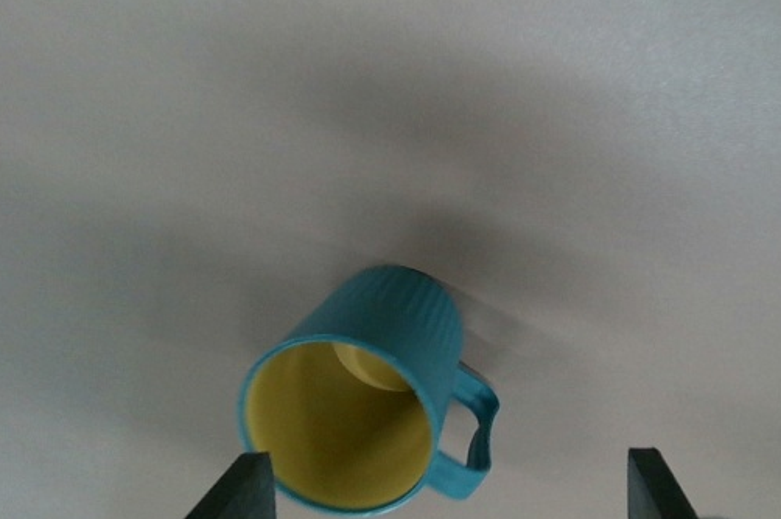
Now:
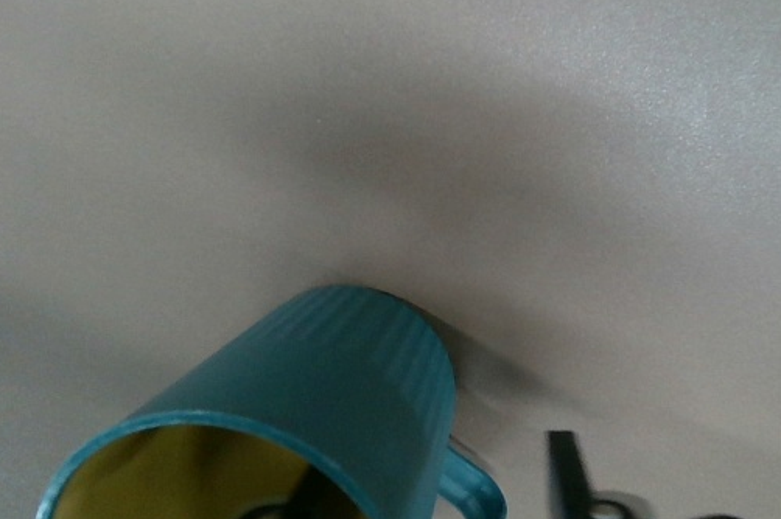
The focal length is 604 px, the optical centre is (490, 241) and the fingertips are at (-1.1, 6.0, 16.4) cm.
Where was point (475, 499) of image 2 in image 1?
[479, 400]
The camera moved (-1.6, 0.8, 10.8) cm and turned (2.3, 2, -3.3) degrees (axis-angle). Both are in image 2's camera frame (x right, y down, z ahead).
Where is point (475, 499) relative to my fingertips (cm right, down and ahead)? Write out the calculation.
Same point in image 1: (479, 400)
Lens distortion: small
Corrected for the turn = (479, 400) rotated by (-2.3, -2, 3.3) degrees = (448, 425)
Parallax in y = 425 - 499 = -74 px
Pixels from centre = 425 - 241 = 184 px
Depth = (focal length · move down - pixels from centre · move ahead) / parallax = (604 · 0.8 - 184 · 10.8) / (-74) = (483.2 - 1987.2) / (-74) = -1504 / (-74) = 20.3 cm
Right of the camera = (x - centre x) · depth / focal length = (475 - 490) · 20.3 / 604 = -0.5 cm
Down from the camera = (y - centre y) · depth / focal length = (499 - 241) · 20.3 / 604 = 8.7 cm
Offset = (right, down, depth) - fingertips = (-0.5, 8.7, 20.3) - (-1.1, 6.0, 16.4) = (0.6, 2.7, 3.9) cm
If I closed now, would that point be between the fingertips? no
